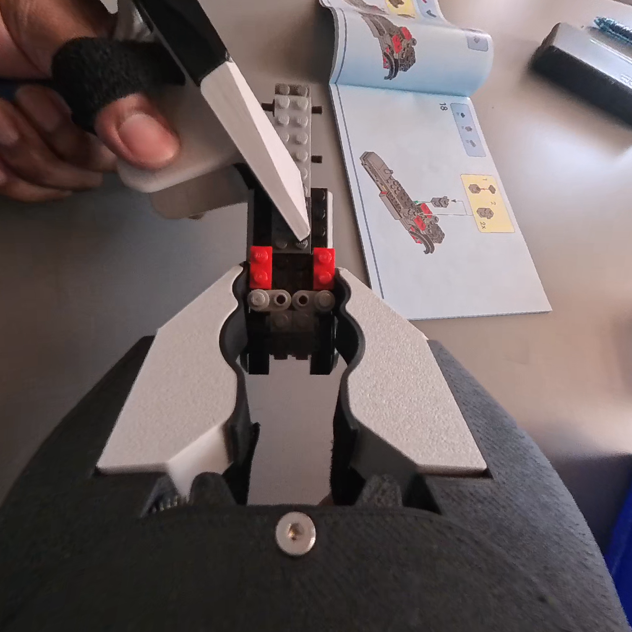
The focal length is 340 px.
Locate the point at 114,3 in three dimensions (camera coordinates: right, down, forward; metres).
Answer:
(-0.147, -0.227, 0.225)

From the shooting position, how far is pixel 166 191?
0.522 feet

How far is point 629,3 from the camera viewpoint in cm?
248.3

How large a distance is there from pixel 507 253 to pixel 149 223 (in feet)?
0.779

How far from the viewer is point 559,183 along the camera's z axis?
0.284m

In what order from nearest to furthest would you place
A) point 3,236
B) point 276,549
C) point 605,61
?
point 276,549 → point 3,236 → point 605,61

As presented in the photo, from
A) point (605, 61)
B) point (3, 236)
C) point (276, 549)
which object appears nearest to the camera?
point (276, 549)

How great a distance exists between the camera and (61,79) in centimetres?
10.5

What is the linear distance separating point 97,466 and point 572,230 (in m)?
0.328

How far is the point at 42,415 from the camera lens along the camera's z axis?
0.146m

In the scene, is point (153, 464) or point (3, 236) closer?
point (153, 464)

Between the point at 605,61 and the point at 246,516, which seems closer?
the point at 246,516

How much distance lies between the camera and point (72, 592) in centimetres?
4.4

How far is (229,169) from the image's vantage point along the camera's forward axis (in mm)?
159

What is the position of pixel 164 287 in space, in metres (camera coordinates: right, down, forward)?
(-0.083, -0.016, 0.178)

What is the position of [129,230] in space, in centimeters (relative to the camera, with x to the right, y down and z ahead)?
(-10.7, -4.9, 18.3)

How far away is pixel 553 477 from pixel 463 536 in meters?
0.026

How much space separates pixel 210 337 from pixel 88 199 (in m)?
0.155

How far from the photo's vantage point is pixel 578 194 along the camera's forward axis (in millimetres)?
285

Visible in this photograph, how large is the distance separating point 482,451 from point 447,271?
17.4cm

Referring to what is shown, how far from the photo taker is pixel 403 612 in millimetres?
46

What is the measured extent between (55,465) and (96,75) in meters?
0.120
